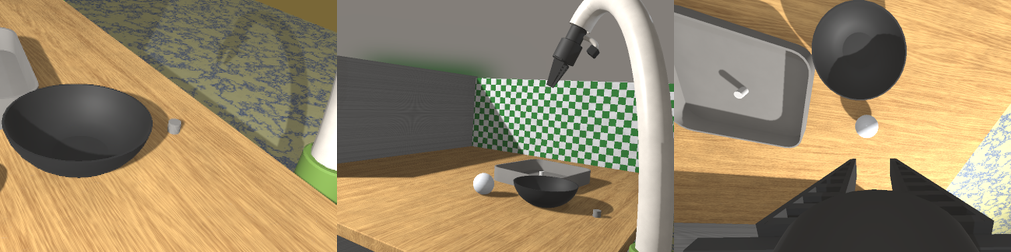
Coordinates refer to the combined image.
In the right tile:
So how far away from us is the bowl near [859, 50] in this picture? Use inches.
16.1 inches

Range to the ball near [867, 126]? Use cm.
46.2 centimeters

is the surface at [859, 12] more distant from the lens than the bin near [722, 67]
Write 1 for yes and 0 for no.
0

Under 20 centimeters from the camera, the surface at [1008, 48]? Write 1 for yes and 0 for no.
0

